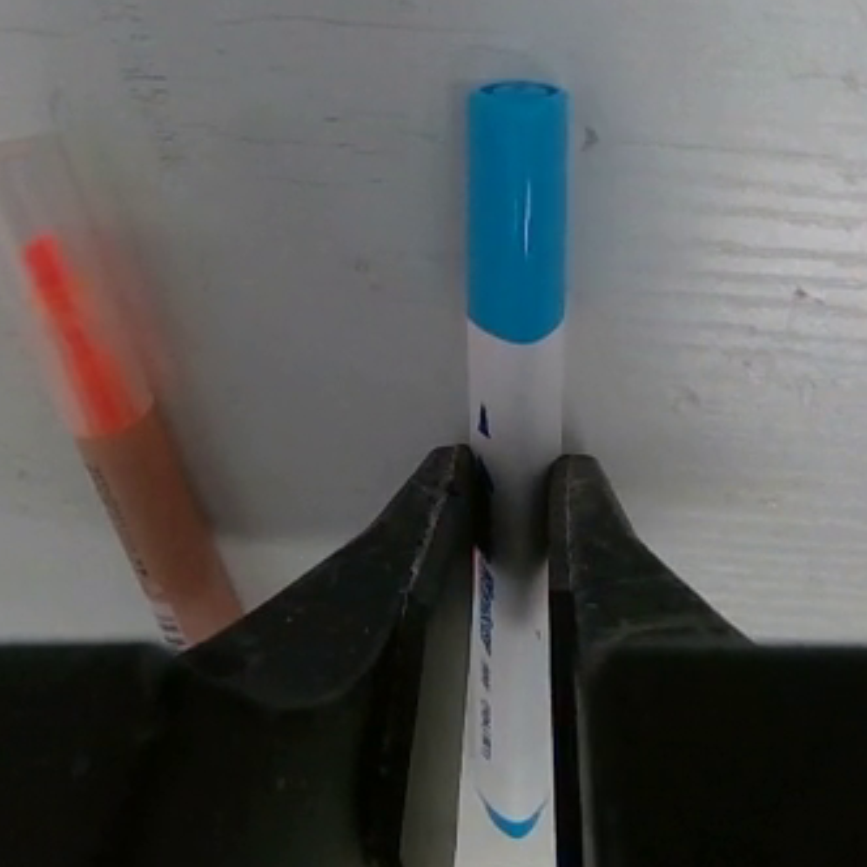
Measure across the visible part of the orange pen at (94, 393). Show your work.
True size ≈ 1.2 cm
Endpoints: (59, 407), (144, 374)
Size in pixels = √((144 - 59)² + (407 - 374)²) = 91 px
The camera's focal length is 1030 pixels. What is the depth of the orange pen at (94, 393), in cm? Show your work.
Distance = focal length × true size / size in pixels = 1030 × 1.2 / 91 = 13.6 cm
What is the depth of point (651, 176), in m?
0.13
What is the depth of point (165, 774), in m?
0.04
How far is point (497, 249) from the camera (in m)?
0.13
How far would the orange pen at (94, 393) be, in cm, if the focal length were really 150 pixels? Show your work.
Distance = focal length × true size / size in pixels = 150 × 1.2 / 91 = 2.0 cm
